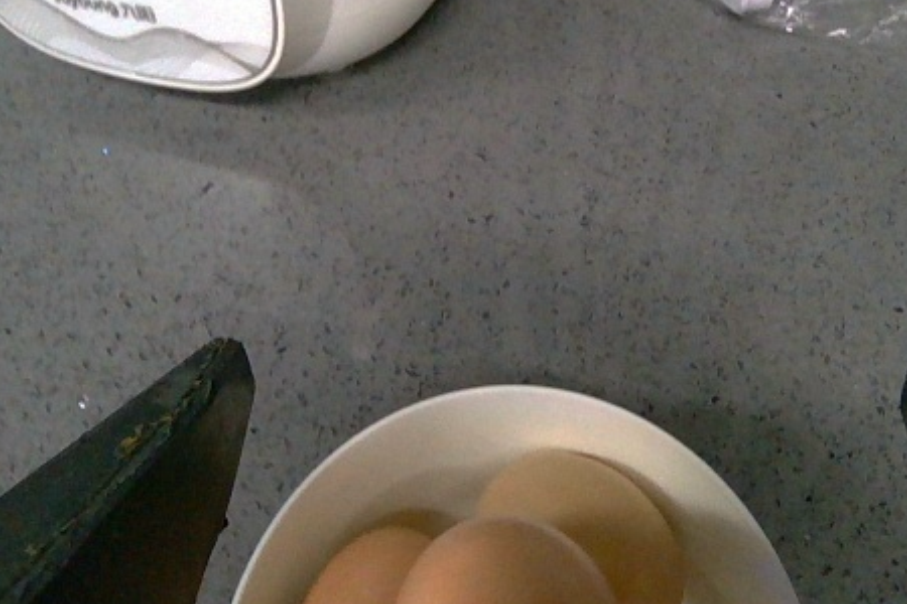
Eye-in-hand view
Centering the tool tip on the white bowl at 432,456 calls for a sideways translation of 2.5 cm to the left.
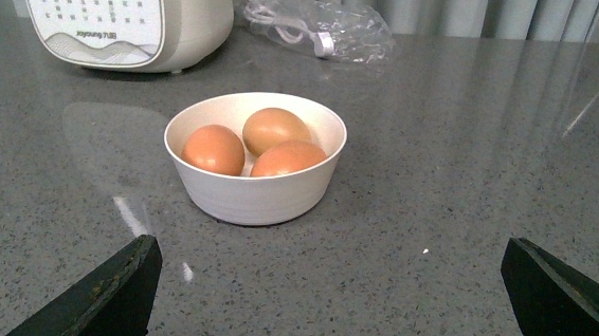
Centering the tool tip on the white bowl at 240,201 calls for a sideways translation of 3.7 cm to the left.
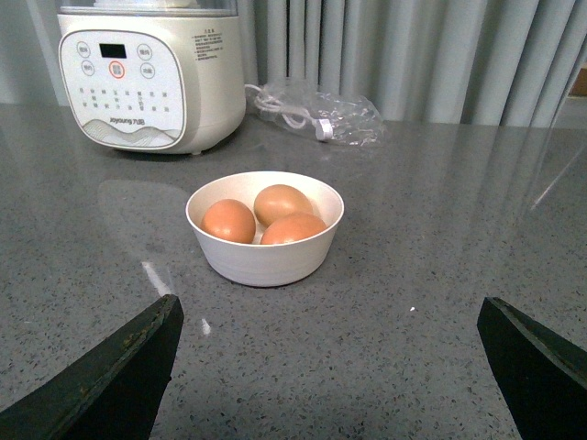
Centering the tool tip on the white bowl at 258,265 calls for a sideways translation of 3.3 cm to the left.
